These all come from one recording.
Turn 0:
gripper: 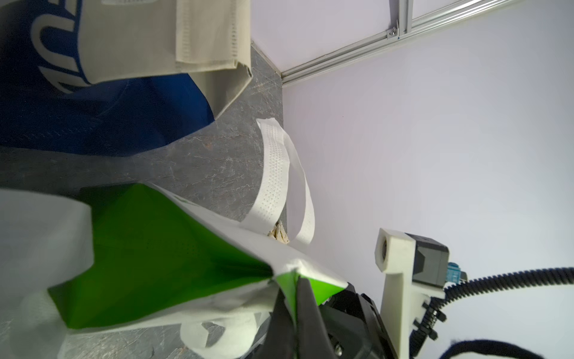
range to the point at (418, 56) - 56.8 centimeters
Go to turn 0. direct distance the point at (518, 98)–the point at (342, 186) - 45.3 centimeters
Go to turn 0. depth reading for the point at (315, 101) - 69.5 centimeters
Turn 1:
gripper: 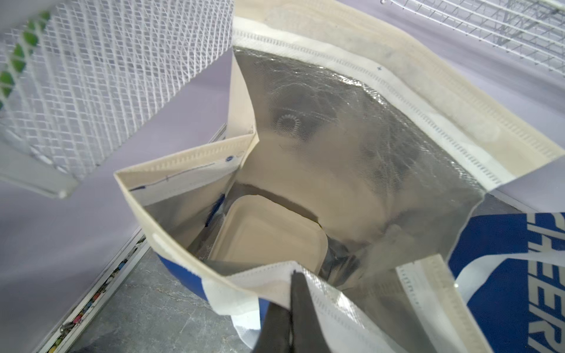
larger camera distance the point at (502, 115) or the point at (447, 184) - the point at (447, 184)
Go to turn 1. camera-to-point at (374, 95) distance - 13.6 centimeters
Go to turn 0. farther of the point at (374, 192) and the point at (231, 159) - the point at (374, 192)
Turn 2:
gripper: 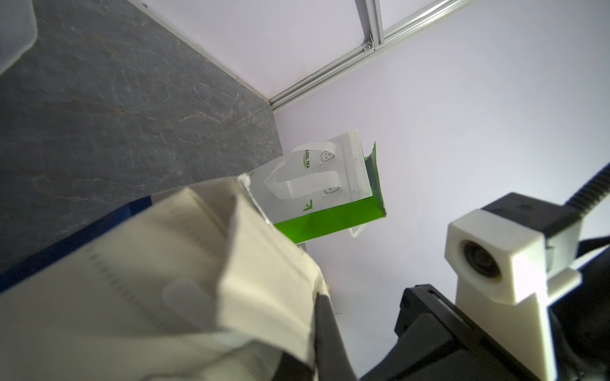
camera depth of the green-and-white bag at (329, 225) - 34.7 centimeters
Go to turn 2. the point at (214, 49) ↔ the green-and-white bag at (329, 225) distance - 49.2 centimeters
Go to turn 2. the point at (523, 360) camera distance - 9.1 centimeters
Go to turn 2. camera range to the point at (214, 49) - 52.6 centimeters
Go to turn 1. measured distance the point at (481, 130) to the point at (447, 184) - 3.7 centimeters
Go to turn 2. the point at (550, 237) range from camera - 7.2 centimeters
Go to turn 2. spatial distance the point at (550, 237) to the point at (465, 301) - 6.1 centimeters
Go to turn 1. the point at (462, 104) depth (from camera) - 10.7 centimeters
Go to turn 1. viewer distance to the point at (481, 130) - 10.8 centimeters
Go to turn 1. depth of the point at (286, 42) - 12.1 centimeters
